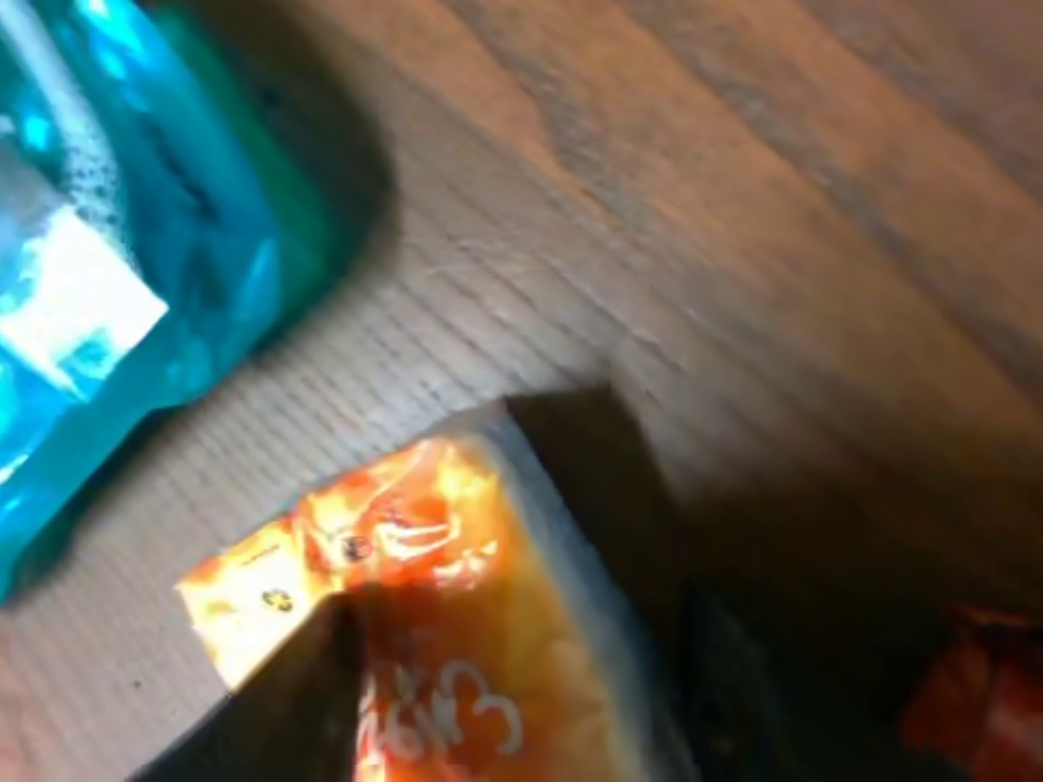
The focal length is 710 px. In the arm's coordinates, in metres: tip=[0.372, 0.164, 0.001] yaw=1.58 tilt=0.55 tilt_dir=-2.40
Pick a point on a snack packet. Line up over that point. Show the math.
Snack packet: at (509, 694)
Where the gripper would land: (498, 646)
Offset right in the picture ≈ 0.007 m
Offset up in the picture ≈ 0.001 m
Picture right, in the arm's axes = (cos(yaw), sin(yaw)) = (cos(1.58), sin(1.58)) = (-0.009, 1.000)
Picture up, in the arm's axes = (-sin(yaw), cos(yaw)) = (-1.000, -0.009)
Move = offset right × picture right + offset up × picture up = 0.007 × (-0.009, 1.000) + 0.001 × (-1.000, -0.009) = (-0.001, 0.007) m
Target = tip + move = (0.372, 0.164) + (-0.001, 0.007) = (0.371, 0.171) m
Distance to move = √((-0.001)² + 0.007²) = 0.007 m
Already lined up (within 0.02 m)? 0.007 < 0.02, so yes
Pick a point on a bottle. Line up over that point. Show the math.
Bottle: at (79, 242)
Where the gripper would land: (498, 646)
Offset right in the picture ≈ -0.050 m
Offset up in the picture ≈ 0.053 m
Picture right, in the arm's axes = (cos(yaw), sin(yaw)) = (cos(1.58), sin(1.58)) = (-0.009, 1.000)
Picture up, in the arm's axes = (-sin(yaw), cos(yaw)) = (-1.000, -0.009)
Move = offset right × picture right + offset up × picture up = -0.050 × (-0.009, 1.000) + 0.053 × (-1.000, -0.009) = (-0.053, -0.050) m
Target = tip + move = (0.372, 0.164) + (-0.053, -0.050) = (0.319, 0.114) m
Distance to move = √((-0.053)² + (-0.050)²) = 0.073 m
Already lined up (within 0.02 m)? 0.073 ≥ 0.02, so no
